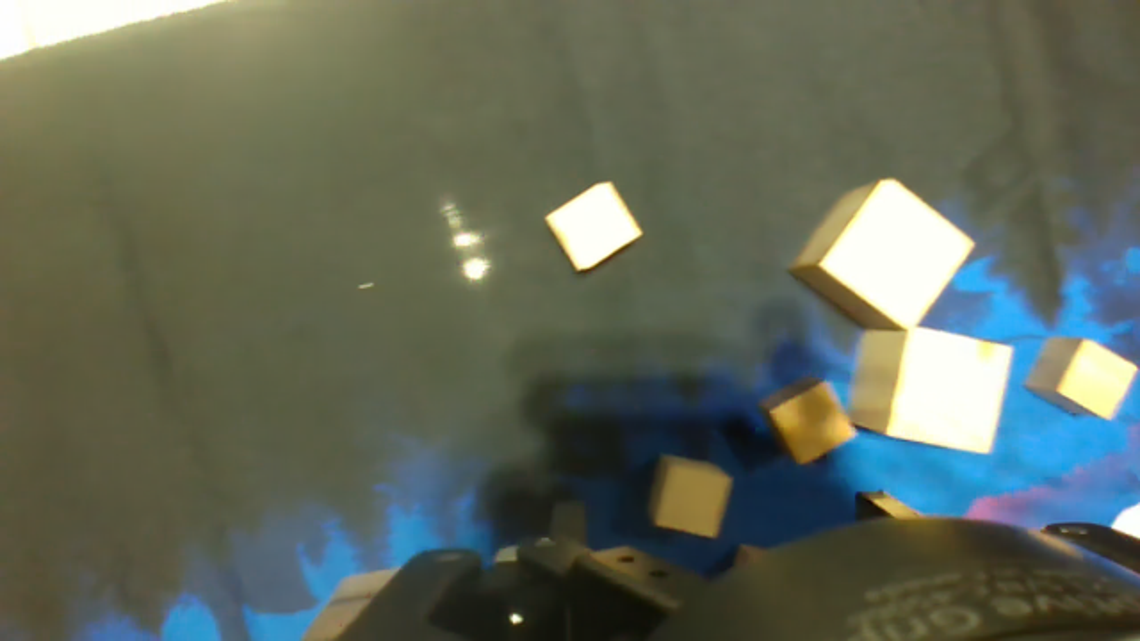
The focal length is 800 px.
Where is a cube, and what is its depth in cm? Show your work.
Location: (1082, 376)
Edges: (1067, 408), (1098, 346)
Size in the image = √((1098 - 1067)² + (408 - 346)²) = 69 px
Actual size ≈ 3.3 cm
Depth = focal length × actual size / size in the image = 800 × 3.3 / 69 = 38.3 cm
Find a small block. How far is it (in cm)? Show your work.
Location: (690, 481)
Edges: (654, 489), (726, 503)
Size in the image = √((726 - 654)² + (503 - 489)²) = 73 px
Actual size ≈ 3.4 cm
Depth = focal length × actual size / size in the image = 800 × 3.4 / 73 = 37.3 cm
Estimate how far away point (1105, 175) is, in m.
0.42
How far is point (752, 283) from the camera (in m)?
0.41
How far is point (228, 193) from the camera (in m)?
0.39
